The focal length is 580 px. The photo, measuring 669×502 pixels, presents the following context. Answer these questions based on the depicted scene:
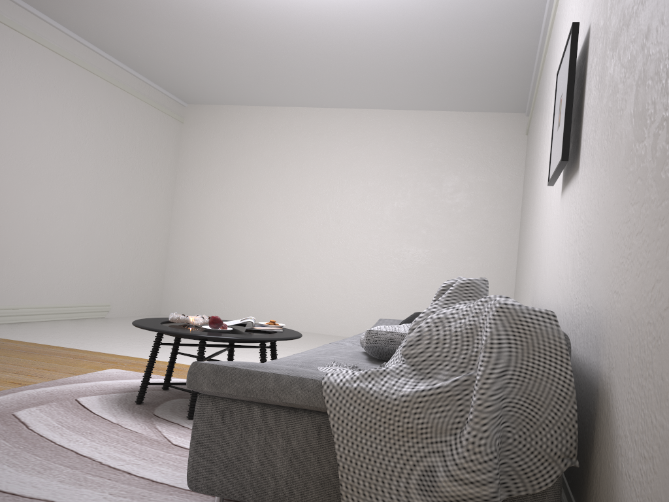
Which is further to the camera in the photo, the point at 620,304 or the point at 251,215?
the point at 251,215

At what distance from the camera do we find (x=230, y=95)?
8.15 metres

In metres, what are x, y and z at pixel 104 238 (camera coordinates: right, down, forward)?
(-3.19, -0.16, 7.28)

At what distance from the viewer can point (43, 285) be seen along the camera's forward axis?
636 cm

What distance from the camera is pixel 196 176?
871 cm

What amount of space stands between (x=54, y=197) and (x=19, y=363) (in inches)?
119

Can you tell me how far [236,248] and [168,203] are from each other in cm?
125

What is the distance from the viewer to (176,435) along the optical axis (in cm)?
261

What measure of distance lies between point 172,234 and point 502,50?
5.45m

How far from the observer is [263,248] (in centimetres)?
839

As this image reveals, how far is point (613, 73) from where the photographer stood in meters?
1.73

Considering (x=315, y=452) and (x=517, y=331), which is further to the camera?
(x=315, y=452)

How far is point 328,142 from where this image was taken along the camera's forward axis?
8.27m

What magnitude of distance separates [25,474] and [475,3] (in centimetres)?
461

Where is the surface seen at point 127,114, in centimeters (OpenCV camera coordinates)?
(-299, -178, 752)

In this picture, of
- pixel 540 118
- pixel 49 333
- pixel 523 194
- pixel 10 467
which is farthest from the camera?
pixel 523 194

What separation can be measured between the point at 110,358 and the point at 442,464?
3.67 meters

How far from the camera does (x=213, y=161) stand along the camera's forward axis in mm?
8658

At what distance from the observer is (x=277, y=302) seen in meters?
8.28

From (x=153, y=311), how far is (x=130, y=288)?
0.69m

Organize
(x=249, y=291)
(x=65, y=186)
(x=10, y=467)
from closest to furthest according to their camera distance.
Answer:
1. (x=10, y=467)
2. (x=65, y=186)
3. (x=249, y=291)

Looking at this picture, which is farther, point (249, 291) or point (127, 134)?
point (249, 291)

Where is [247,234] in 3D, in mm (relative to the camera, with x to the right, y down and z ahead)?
(-1603, -243, 8455)
